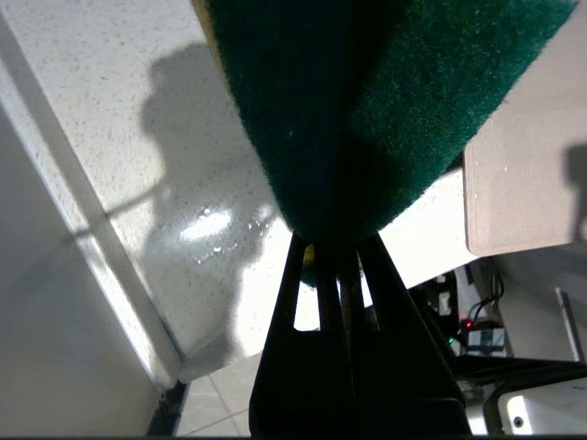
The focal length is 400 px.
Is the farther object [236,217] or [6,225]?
[236,217]

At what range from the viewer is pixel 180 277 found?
15.59 inches

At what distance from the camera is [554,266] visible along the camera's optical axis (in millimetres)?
855

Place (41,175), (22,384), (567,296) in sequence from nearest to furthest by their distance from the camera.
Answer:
(22,384) < (41,175) < (567,296)

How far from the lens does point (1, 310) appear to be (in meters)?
0.239

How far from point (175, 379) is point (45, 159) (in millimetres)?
228

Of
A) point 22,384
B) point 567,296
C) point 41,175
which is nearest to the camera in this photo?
point 22,384

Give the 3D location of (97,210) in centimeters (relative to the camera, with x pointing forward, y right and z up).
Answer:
(36.5, -17.8, 0.8)

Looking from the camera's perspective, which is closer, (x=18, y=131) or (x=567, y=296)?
(x=18, y=131)

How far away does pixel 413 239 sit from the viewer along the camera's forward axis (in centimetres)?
41.8

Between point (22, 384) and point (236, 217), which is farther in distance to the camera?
point (236, 217)

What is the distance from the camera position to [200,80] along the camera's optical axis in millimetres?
366

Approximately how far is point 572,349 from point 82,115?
1.100m

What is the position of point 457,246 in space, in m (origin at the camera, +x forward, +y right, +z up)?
(0.420, 0.174, -0.028)

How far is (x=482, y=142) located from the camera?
0.383 meters

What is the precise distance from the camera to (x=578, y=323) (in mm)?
866

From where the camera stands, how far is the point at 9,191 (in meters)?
0.281

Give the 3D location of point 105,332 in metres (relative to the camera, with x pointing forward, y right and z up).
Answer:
(0.330, -0.155, -0.093)

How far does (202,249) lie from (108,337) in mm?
112

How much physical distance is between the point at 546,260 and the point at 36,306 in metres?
0.957

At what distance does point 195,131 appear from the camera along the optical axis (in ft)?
1.224

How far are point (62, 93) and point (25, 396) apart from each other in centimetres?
25.2

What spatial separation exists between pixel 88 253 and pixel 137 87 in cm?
15.3
